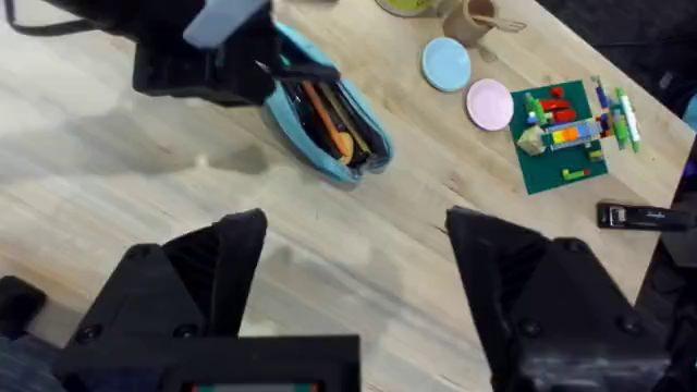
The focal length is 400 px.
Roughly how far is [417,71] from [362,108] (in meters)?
0.181

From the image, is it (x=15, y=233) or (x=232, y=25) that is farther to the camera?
(x=15, y=233)

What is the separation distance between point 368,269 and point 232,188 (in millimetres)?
205

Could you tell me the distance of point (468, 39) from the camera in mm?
585

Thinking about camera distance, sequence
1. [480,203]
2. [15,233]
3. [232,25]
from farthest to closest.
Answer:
[480,203] > [15,233] > [232,25]

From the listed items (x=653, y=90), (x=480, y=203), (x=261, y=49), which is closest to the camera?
(x=261, y=49)

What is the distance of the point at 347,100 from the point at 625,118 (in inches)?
15.30

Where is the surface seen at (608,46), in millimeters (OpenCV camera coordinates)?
(1179, -668, 1838)

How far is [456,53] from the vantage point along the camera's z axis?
0.590 metres

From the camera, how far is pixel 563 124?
613 millimetres

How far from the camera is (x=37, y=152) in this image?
446 mm

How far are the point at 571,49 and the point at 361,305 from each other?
544mm

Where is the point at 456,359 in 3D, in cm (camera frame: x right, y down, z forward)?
(14.3, 23.5, 55.0)

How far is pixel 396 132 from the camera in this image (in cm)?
56.5

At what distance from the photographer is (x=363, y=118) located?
0.460 metres

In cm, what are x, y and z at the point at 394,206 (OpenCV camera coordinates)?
(5.7, 2.2, 55.1)

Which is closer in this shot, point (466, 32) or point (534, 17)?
point (466, 32)

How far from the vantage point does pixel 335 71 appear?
353mm

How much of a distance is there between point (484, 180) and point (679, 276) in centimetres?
180.6

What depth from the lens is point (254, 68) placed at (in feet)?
0.951

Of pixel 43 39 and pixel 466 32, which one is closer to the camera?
pixel 43 39

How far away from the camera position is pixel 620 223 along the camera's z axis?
0.621m

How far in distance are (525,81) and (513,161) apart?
135mm
